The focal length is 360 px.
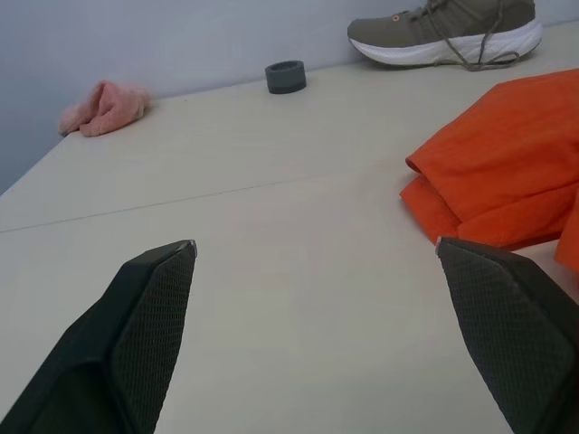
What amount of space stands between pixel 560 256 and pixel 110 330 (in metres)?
0.21

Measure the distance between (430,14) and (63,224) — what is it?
538mm

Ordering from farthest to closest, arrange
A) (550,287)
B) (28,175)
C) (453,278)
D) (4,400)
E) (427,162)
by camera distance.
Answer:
1. (28,175)
2. (427,162)
3. (4,400)
4. (453,278)
5. (550,287)

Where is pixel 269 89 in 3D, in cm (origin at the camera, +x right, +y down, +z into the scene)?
(-3.5, -20.9, 57.3)

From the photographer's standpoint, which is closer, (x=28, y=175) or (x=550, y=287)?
(x=550, y=287)

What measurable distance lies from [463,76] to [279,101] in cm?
26.2

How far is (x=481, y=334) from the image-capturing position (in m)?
0.08

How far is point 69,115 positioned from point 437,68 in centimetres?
57.9

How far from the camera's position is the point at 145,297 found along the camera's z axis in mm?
69

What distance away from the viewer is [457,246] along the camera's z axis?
0.09 meters

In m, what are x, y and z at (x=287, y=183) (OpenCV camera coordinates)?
(-0.004, -0.033, 0.332)

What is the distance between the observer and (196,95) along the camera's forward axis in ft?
2.04

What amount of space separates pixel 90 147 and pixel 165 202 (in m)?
0.25

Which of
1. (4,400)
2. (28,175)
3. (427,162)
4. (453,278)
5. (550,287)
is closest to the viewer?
(550,287)

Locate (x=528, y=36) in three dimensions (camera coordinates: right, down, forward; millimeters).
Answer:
(329, -254, 487)

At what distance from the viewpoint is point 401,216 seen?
0.27 m

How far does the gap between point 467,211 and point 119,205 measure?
309 millimetres

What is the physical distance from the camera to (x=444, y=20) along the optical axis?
19.65 inches

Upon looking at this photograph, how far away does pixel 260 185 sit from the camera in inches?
13.25

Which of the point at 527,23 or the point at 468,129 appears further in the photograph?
the point at 527,23

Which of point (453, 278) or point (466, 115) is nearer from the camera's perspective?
point (453, 278)

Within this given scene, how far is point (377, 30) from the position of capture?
0.54 m

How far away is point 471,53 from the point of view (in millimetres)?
507
